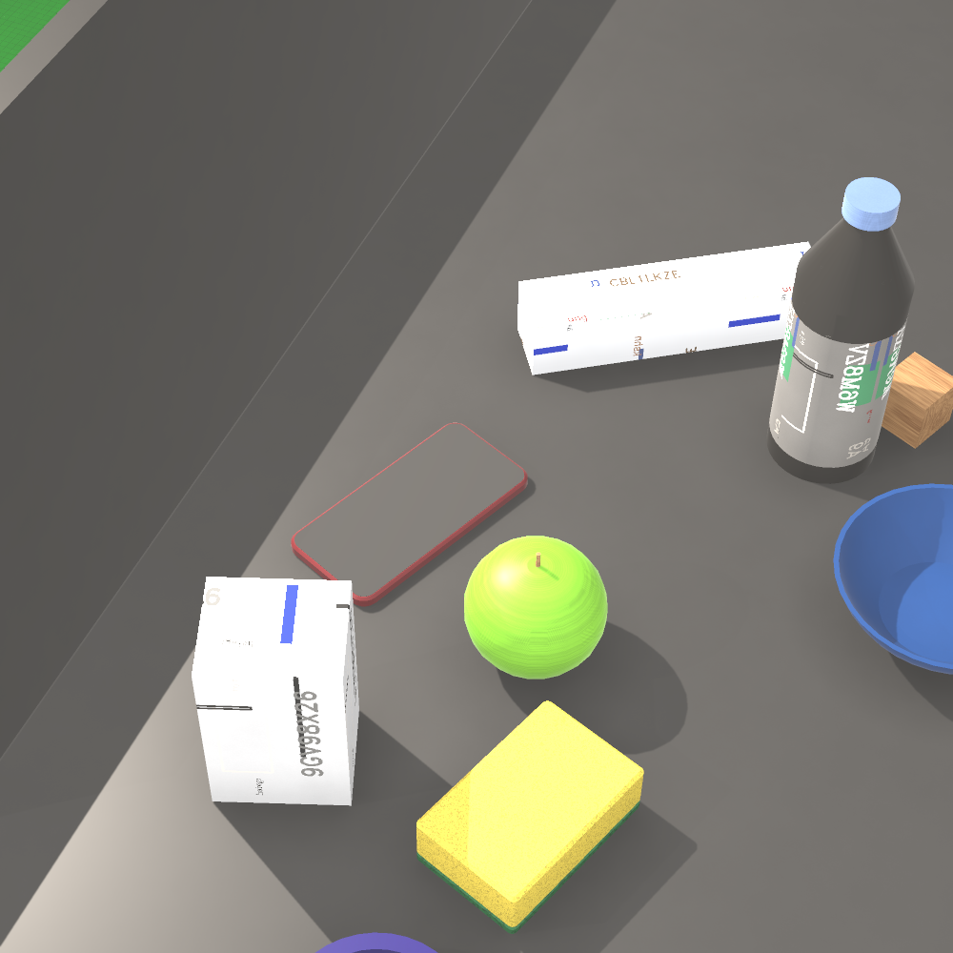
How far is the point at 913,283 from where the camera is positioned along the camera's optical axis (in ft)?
3.659

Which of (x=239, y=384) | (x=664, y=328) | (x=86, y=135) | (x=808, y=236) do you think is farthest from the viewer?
(x=239, y=384)

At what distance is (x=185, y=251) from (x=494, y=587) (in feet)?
1.339

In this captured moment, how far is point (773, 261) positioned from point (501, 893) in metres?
0.489

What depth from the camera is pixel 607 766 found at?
1026mm

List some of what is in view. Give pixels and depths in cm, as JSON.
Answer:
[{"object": "bottle", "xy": [841, 341], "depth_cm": 111.4}]

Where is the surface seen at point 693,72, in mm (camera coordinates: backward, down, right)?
(-1473, -302, 162)

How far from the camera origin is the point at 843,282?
1094mm

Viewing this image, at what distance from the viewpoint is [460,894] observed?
1.014m

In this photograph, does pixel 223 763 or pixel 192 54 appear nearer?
pixel 223 763

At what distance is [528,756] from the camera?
1030mm

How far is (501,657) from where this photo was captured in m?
1.069

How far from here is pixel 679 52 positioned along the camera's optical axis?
1.489 meters

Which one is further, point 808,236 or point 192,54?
point 808,236

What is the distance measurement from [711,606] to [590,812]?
7.16 inches

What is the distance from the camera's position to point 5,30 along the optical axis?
2.779m

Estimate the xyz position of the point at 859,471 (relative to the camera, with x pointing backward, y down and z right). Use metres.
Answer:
(-1.205, -0.003, 0.234)

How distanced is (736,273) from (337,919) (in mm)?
501
